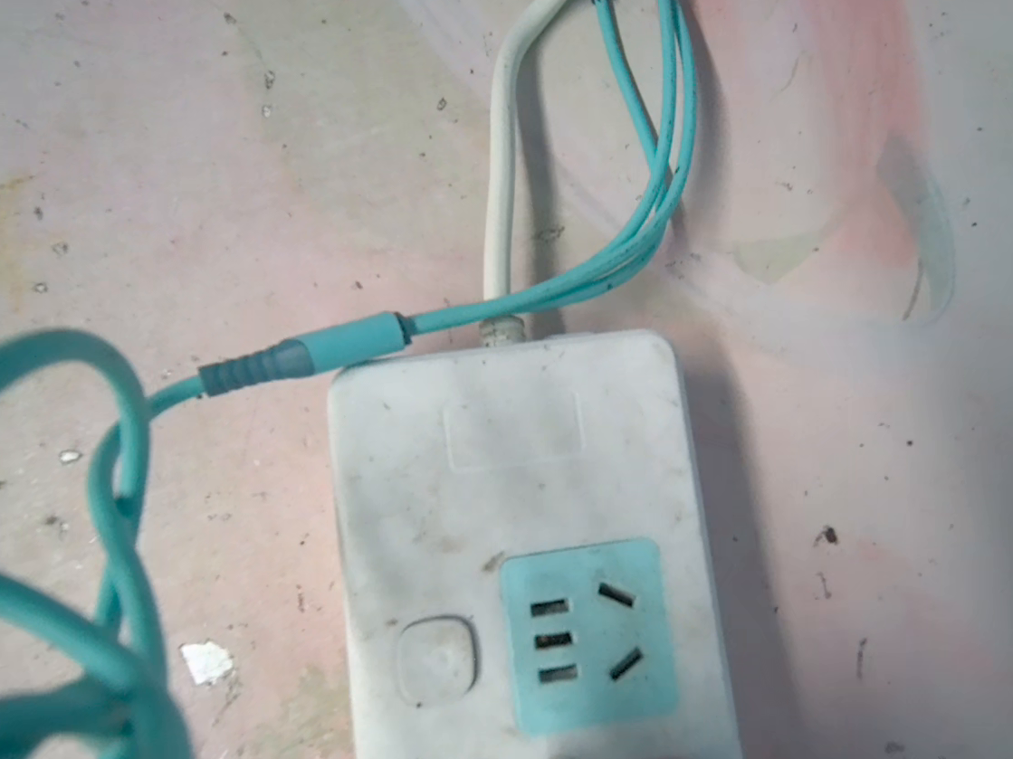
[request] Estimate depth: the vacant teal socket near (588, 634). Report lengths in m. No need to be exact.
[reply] About 0.12 m.
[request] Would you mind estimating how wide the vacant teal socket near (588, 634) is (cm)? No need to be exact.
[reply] My estimate is 3 cm.
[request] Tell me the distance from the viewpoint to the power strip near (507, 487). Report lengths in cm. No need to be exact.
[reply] 13 cm or so.
